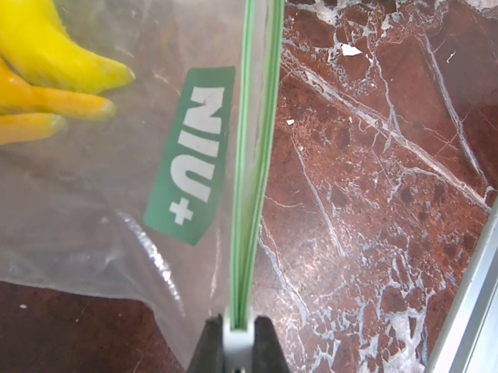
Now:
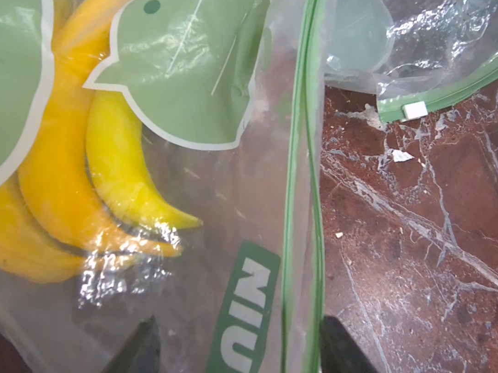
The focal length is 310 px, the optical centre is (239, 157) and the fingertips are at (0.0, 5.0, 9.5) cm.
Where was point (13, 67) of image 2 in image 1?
out of view
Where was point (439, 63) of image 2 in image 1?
out of view
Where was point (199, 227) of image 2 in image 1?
[131, 82]
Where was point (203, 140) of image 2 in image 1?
out of view
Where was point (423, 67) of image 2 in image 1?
out of view
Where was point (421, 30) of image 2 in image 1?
out of view
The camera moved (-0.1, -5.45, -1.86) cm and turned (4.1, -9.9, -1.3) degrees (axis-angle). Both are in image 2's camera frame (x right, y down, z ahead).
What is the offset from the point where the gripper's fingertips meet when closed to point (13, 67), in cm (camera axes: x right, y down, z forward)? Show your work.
Match in image 1: out of view, so can't triangulate
Depth ≈ 13.8 cm
Right of the camera ≈ -10.1 cm
Down from the camera ≈ -3.8 cm
Offset = (right, down, depth) − fingertips = (-10.1, -3.8, 13.8) − (0.0, 5.0, 9.5) = (-10.1, -8.8, 4.3) cm
Between the fingers? no
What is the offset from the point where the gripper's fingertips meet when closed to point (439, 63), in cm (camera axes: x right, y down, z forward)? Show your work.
Match in image 1: out of view, so can't triangulate
Depth ≈ 19.6 cm
Right of the camera ≈ 12.6 cm
Down from the camera ≈ -5.6 cm
Offset = (right, down, depth) − fingertips = (12.6, -5.6, 19.6) − (0.0, 5.0, 9.5) = (12.6, -10.6, 10.1) cm
Between the fingers? no
